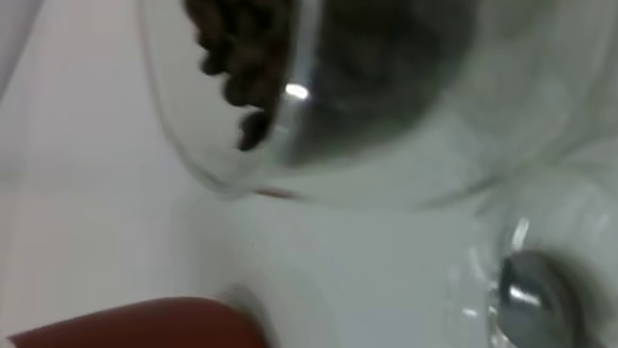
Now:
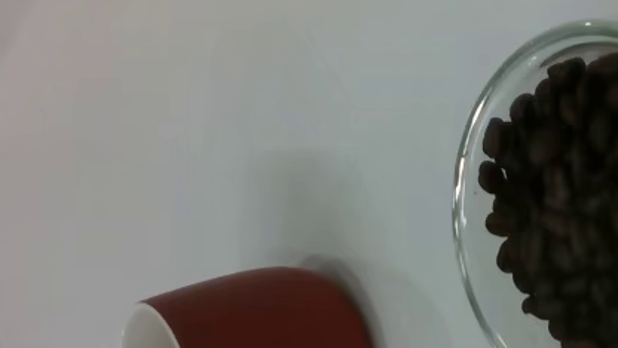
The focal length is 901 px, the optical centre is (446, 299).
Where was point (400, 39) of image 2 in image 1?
hidden
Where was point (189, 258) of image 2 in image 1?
out of view
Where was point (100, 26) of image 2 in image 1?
[63, 163]
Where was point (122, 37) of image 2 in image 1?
[78, 164]
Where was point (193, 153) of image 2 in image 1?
[131, 246]
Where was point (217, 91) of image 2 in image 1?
[139, 169]
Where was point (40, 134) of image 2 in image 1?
[39, 300]
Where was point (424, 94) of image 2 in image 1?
hidden
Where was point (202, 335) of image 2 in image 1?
out of view
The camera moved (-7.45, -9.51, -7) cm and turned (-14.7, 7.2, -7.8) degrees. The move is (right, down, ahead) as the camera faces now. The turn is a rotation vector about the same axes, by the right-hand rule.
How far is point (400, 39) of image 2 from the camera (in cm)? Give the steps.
Same point in image 1: hidden, so can't triangulate
Depth by eye: about 36.1 cm
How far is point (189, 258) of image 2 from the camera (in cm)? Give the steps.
Same point in image 1: out of view, so can't triangulate
Depth by eye: about 54.7 cm
